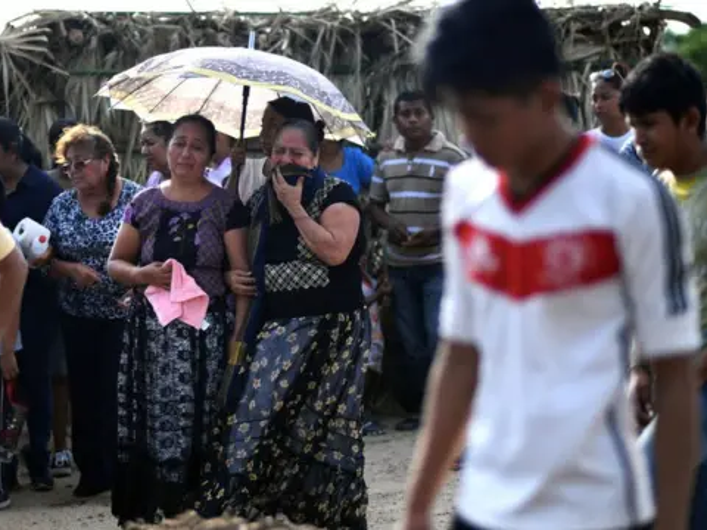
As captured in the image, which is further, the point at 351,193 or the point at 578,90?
the point at 578,90

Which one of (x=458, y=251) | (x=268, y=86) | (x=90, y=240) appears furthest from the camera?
(x=90, y=240)

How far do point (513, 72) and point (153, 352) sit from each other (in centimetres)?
433

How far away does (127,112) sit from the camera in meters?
10.4

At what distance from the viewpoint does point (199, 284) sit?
6665mm

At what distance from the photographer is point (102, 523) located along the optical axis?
733 centimetres

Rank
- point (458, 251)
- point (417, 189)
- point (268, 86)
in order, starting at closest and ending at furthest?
point (458, 251) < point (268, 86) < point (417, 189)

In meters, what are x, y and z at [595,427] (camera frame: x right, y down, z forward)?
(0.45, 0.30, 2.66)

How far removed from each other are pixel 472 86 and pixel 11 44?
8.07m

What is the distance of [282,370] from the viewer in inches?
254

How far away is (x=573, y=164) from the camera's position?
8.77 ft

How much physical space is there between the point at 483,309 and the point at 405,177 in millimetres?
6825

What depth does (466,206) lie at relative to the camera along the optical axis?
2816 mm

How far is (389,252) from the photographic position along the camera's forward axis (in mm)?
9787

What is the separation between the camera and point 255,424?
254 inches

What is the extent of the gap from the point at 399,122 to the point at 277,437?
354 centimetres

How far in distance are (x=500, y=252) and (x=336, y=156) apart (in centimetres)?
686

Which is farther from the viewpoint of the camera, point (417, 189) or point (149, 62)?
point (417, 189)

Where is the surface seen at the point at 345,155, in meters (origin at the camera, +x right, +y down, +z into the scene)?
(-0.06, -0.75, 9.85)

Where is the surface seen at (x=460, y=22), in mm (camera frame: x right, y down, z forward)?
(195, -444, 2636)

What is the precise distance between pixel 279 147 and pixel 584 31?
5035mm

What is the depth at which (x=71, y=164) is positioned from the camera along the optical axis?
25.1ft
